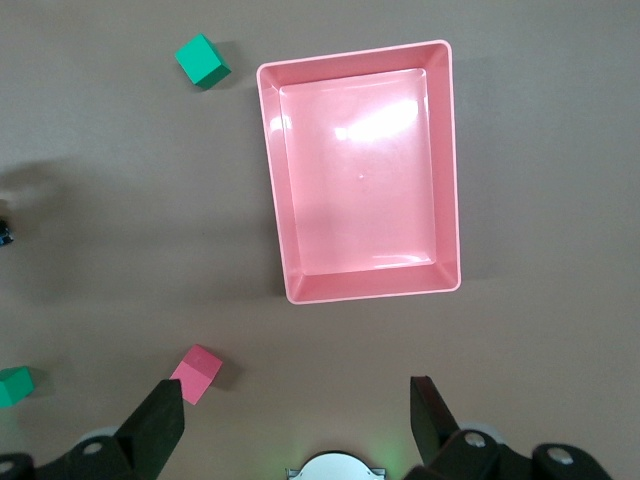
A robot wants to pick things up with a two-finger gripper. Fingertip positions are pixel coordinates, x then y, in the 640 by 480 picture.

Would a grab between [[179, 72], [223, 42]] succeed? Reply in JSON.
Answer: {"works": true}

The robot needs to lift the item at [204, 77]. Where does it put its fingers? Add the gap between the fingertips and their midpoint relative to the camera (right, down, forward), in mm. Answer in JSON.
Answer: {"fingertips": [[186, 78], [225, 49]], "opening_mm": 71, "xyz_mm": [-167, -254, 549]}

